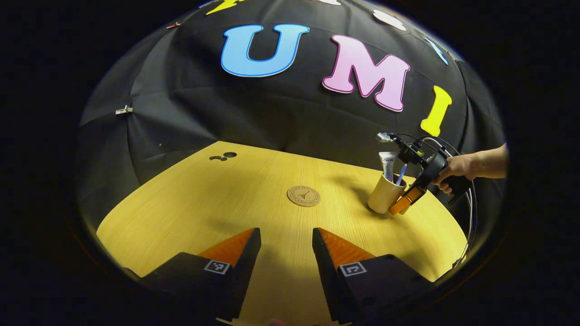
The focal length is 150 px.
[INFO] real distance the round brown coaster at [303, 196] to the cup at [383, 195]: 0.215m
[INFO] measured depth of the brush at [401, 174]: 0.292m
[INFO] which farther pixel [325, 154] or the yellow wooden table at [204, 213]: pixel [325, 154]
